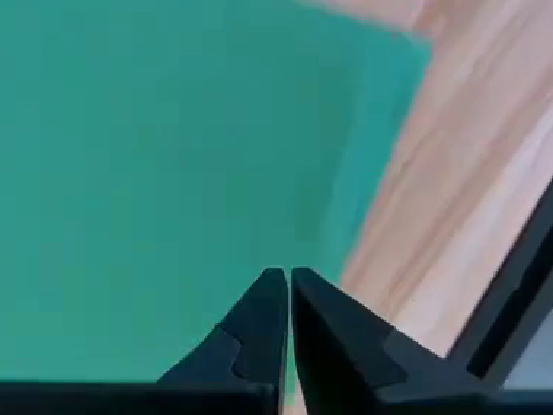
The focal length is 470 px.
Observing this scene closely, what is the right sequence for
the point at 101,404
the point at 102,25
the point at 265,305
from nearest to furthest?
1. the point at 101,404
2. the point at 265,305
3. the point at 102,25

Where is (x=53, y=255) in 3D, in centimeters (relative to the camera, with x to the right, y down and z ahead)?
(-7.0, 1.5, 14.0)

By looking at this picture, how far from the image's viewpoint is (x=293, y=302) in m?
0.09

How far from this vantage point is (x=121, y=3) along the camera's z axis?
13.0 centimetres

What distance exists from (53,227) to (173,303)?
0.04 meters

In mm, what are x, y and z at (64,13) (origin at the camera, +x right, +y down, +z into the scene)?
(-61, -56, 130)

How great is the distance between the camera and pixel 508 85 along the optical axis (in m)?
0.14

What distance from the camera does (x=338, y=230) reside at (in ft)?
0.47

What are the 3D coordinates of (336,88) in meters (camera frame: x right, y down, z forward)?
(0.017, -0.034, 0.138)

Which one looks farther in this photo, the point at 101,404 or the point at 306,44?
the point at 306,44

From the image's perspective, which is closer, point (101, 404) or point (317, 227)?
point (101, 404)

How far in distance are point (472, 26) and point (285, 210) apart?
0.247 ft

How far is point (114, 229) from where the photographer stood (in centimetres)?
14.0

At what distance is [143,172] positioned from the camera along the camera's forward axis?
13.7 cm

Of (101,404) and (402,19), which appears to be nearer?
(101,404)

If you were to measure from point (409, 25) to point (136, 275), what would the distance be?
11.0 centimetres

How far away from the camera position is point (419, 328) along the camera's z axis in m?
0.16

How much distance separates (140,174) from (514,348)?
132 mm

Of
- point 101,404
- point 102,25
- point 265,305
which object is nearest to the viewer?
point 101,404

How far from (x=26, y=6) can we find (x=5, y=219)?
6.4 cm

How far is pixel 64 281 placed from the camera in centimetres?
14.1

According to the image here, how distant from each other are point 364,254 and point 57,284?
0.10 m

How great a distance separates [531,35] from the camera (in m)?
0.14
